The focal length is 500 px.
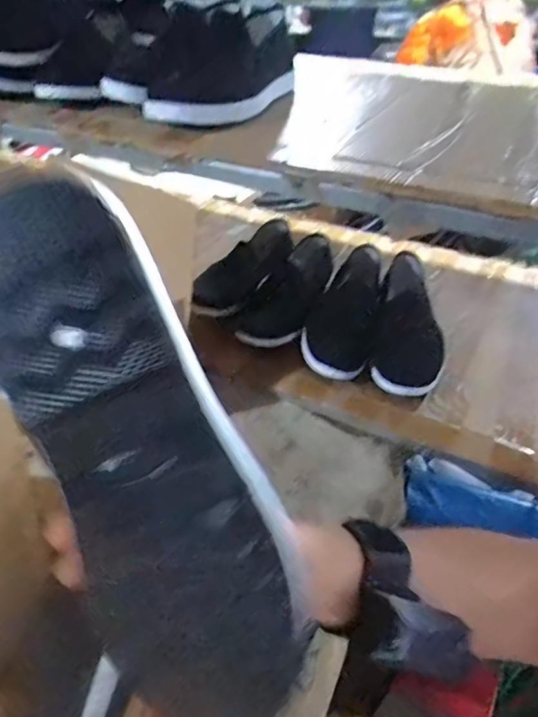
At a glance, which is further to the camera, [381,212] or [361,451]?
[361,451]

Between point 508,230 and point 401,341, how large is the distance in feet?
1.03

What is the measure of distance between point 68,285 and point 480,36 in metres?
1.55

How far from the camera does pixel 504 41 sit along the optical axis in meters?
1.40

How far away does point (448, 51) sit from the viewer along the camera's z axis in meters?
1.40

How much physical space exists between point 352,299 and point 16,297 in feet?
2.11

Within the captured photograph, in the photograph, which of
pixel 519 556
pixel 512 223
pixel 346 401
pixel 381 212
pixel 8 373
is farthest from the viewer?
pixel 346 401

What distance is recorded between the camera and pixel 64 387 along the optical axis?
191mm

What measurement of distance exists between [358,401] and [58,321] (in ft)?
1.70

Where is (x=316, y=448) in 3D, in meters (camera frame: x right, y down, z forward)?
(0.065, 0.124, 0.677)

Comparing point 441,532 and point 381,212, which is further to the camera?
point 381,212

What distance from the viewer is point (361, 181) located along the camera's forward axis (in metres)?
0.48

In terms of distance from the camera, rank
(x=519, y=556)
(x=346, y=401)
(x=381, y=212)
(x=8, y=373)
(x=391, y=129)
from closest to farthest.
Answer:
1. (x=8, y=373)
2. (x=519, y=556)
3. (x=381, y=212)
4. (x=346, y=401)
5. (x=391, y=129)

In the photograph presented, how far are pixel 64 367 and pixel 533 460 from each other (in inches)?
23.24

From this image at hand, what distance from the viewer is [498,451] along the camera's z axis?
0.61 m

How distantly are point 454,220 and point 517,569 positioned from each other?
30.1 cm

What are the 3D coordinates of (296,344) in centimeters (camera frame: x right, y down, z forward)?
(3.8, -1.7, 71.9)

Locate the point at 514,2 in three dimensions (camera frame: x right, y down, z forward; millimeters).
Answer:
(625, -903, 1384)

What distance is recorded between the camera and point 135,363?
189 mm

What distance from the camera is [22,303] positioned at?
0.608 feet

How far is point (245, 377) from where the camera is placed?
0.71m

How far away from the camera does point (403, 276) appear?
2.704 ft

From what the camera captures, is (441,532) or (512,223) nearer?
(441,532)
